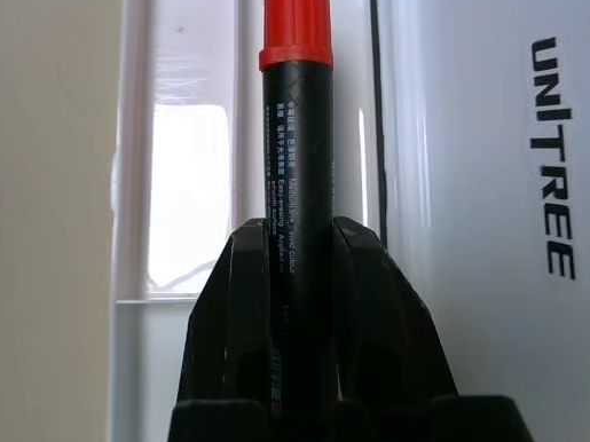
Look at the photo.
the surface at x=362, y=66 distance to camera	6.4 in.
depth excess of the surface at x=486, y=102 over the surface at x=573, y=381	1.0 in.
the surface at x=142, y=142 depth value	6.3 in.
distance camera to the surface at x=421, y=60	5.8 in.
